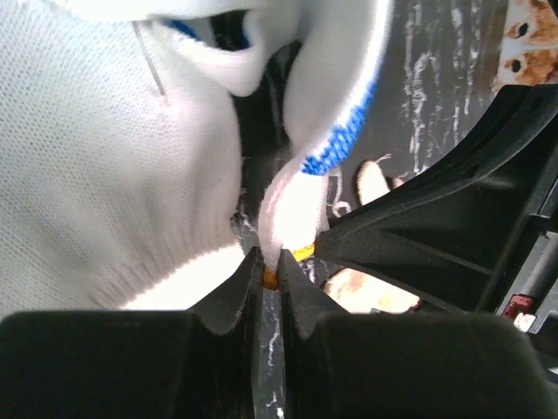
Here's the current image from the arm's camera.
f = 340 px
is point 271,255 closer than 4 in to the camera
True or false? False
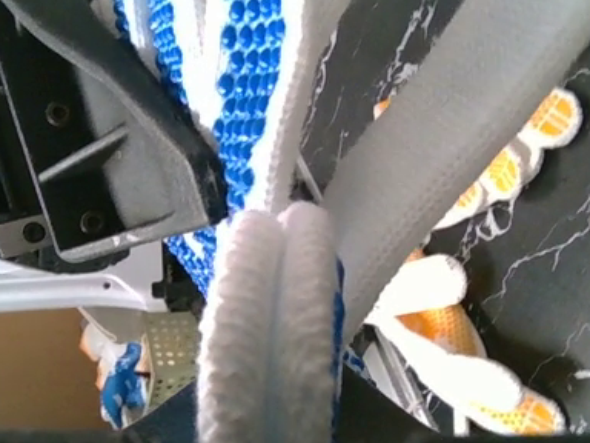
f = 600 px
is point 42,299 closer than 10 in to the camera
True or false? False
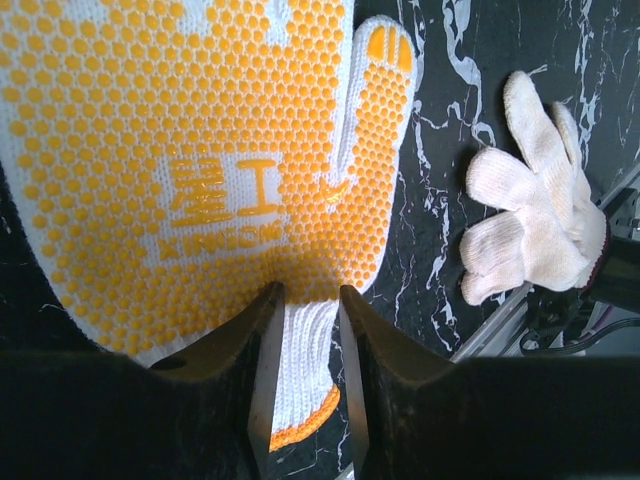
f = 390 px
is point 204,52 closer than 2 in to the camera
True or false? False
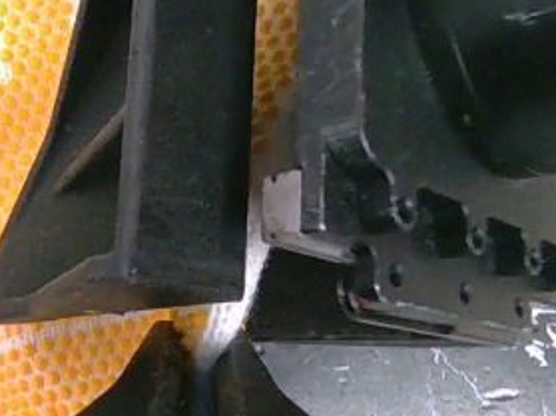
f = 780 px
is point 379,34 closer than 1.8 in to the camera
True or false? False
